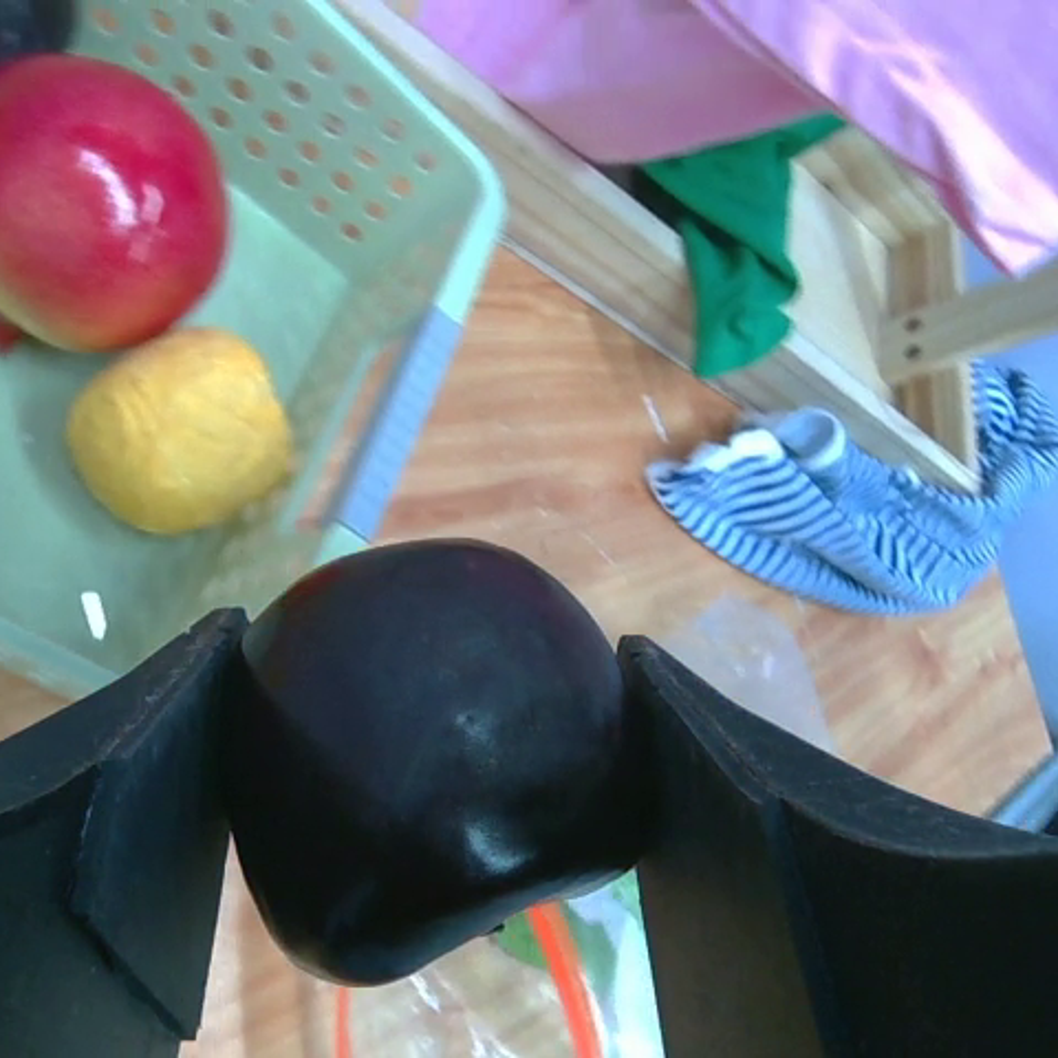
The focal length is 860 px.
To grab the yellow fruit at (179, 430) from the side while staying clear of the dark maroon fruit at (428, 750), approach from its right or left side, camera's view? left
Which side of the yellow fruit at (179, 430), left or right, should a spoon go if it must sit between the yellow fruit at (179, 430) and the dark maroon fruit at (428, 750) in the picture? right
